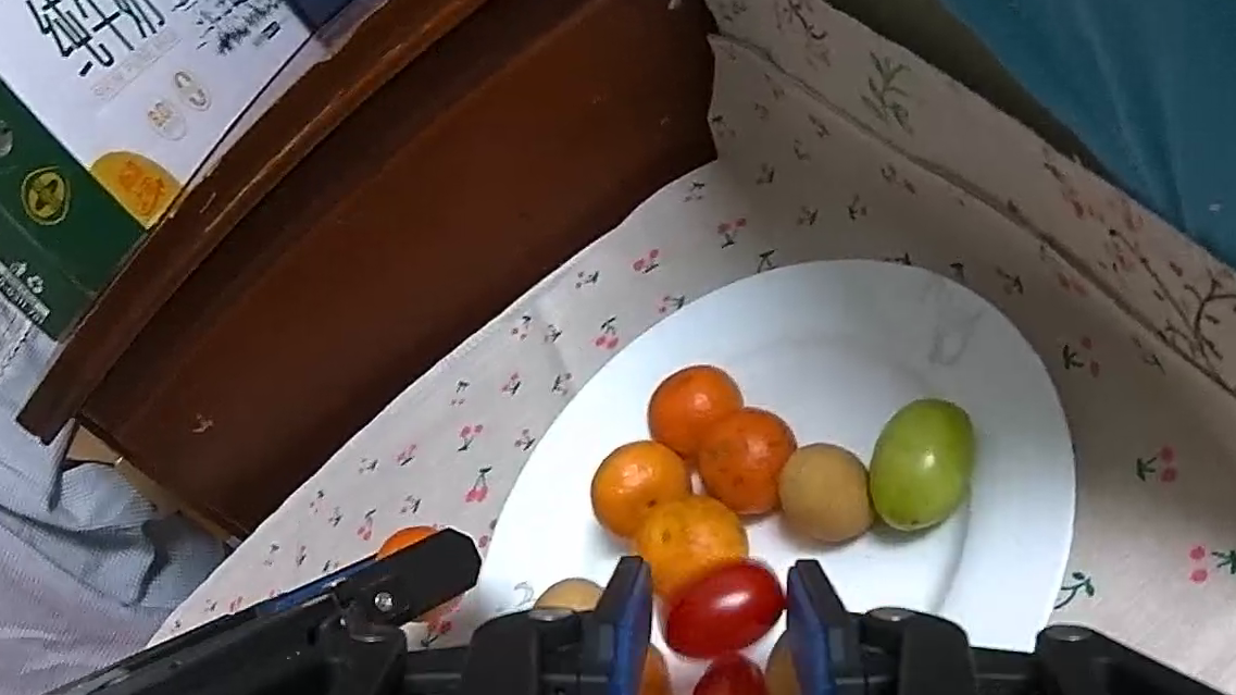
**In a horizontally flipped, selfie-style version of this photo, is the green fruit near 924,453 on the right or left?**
Left.

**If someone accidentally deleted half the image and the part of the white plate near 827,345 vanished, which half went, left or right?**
Right.

